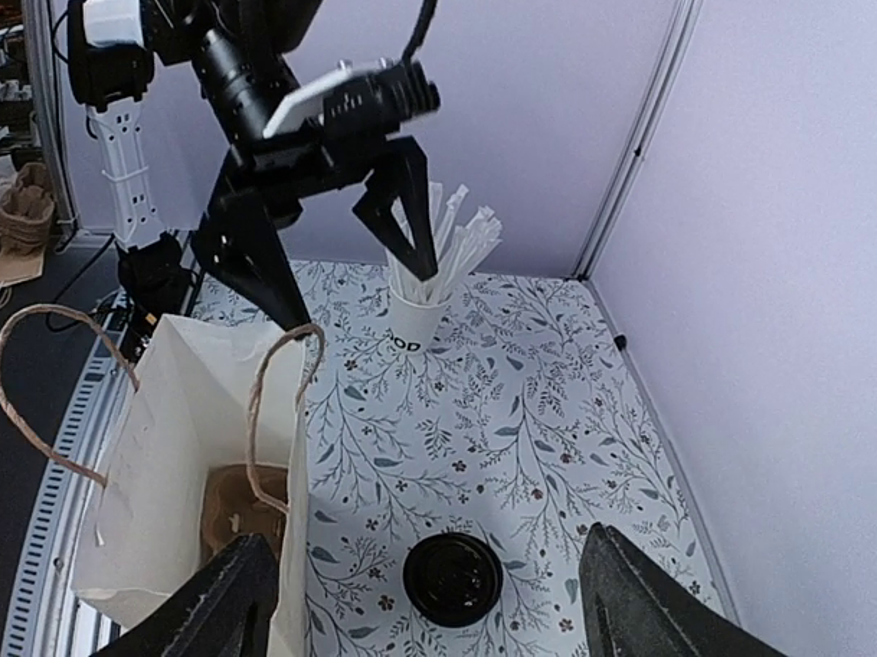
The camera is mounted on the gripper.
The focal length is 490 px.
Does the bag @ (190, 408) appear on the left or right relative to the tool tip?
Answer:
Left.
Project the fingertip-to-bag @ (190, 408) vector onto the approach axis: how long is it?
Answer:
262 mm.
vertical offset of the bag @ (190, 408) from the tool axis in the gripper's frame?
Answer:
163 mm down.
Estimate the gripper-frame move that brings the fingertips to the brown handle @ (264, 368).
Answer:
113 mm to the left, then 100 mm down, then 233 mm forward.
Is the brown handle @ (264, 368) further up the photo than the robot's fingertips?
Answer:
Yes.
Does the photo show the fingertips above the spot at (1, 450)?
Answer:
No.
